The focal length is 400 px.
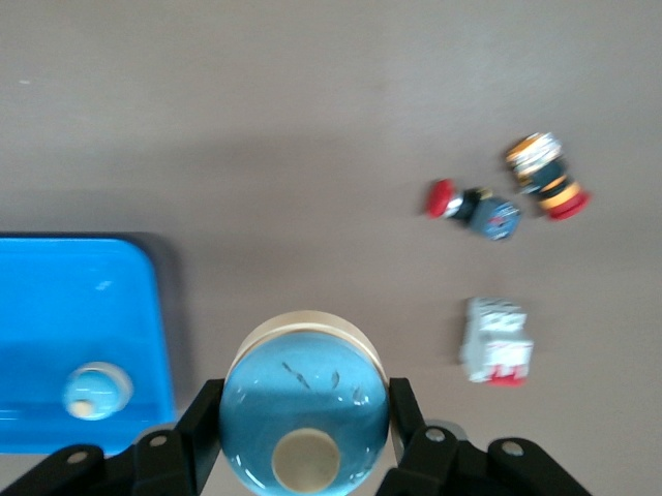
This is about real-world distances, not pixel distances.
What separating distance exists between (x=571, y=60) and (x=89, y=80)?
17.11 inches

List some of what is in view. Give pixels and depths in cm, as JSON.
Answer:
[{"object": "bell", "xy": [303, 417], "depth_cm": 11.9}]

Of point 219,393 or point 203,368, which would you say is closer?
point 219,393

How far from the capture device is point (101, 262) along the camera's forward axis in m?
0.42

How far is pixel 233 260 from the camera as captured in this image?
0.42m

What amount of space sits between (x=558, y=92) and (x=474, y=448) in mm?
353

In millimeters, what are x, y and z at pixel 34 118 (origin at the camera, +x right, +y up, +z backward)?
(-285, 125, -378)

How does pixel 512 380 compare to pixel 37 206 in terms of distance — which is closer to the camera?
pixel 512 380

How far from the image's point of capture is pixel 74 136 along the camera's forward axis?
38.2 centimetres

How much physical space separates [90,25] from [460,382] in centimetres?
51.4

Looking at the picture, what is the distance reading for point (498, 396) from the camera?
459mm

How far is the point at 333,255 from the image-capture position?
0.41 metres

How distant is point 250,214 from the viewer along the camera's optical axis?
15.76 inches

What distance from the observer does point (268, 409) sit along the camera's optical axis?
0.12 m

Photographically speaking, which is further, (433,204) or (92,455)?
(433,204)

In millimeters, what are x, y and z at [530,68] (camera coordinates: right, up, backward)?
(174, 160, -351)

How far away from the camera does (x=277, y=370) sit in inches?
4.89

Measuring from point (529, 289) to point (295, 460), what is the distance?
1.217ft
